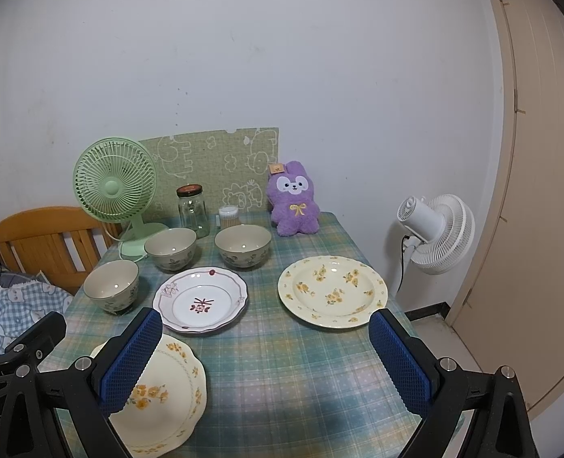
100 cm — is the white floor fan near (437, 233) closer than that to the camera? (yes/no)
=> Yes
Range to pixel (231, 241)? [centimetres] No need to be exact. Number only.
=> 56
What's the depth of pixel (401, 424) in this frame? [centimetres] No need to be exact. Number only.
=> 22
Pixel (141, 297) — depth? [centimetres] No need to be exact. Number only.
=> 44
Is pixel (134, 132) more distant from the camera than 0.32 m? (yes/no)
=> Yes
